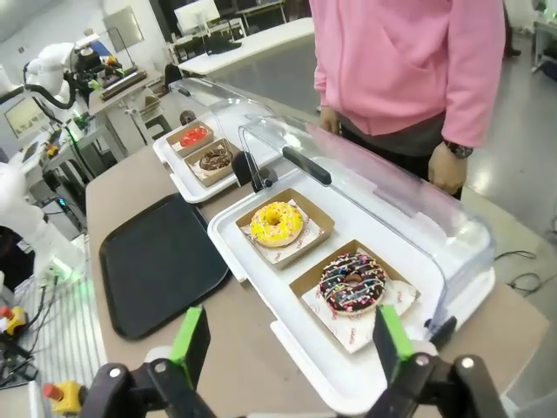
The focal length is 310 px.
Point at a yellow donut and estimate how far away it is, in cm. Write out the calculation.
Pixel: (277, 224)
Opposite edges: (251, 224), (303, 224)
Size in the image = 303 - 251 = 52 px
Actual size ≈ 9.3 cm
Depth = focal length · actual size / size in the image = 310 · 9.3 / 52 = 55.4 cm
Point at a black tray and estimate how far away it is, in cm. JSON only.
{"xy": [161, 263], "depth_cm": 60.4}
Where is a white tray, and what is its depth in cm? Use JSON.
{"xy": [349, 380], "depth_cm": 35.2}
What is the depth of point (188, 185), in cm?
76.0
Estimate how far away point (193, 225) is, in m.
0.659
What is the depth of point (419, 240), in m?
0.286
